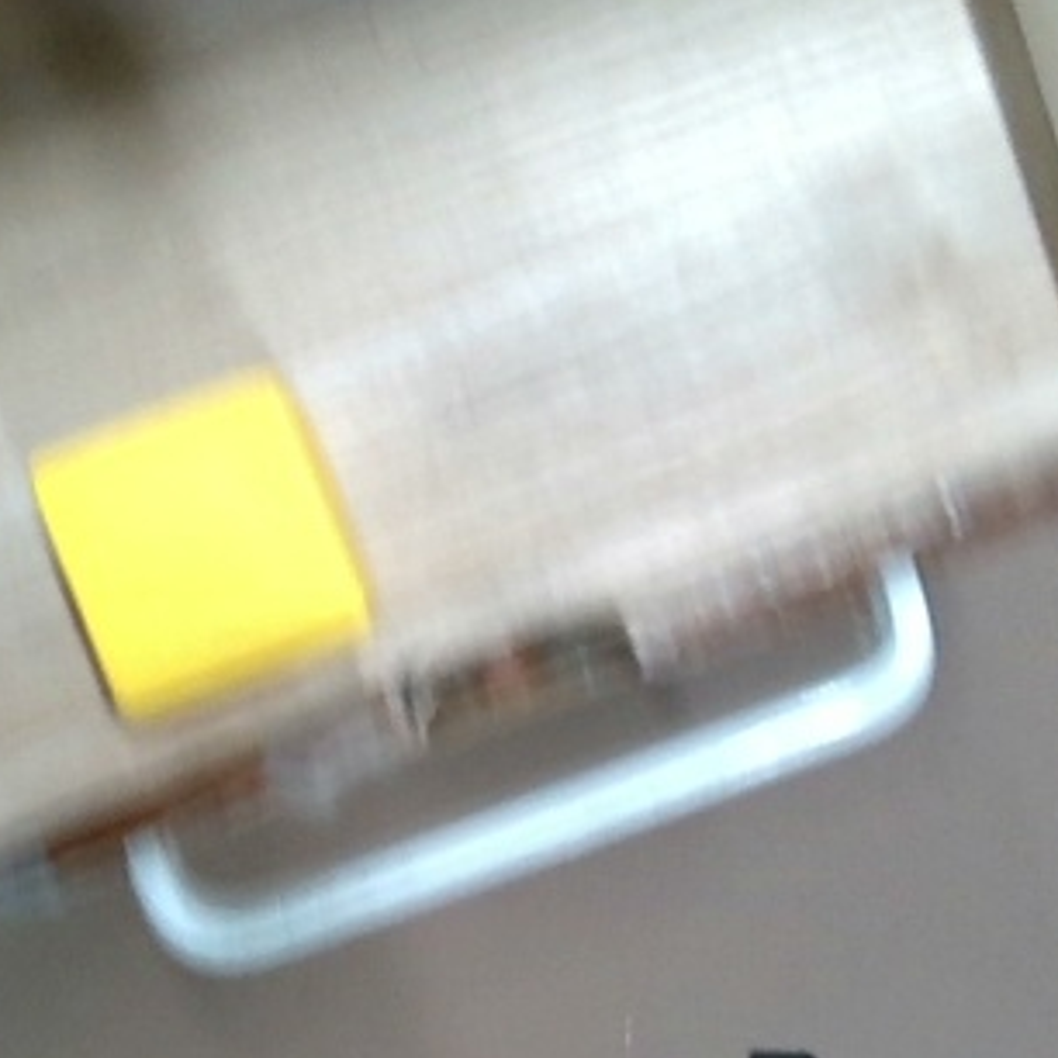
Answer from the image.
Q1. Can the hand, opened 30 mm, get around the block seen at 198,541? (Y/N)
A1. N.

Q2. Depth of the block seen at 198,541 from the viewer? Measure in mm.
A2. 243 mm.

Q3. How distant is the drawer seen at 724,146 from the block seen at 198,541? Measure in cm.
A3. 14.3 cm.

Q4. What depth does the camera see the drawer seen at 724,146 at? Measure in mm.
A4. 288 mm.

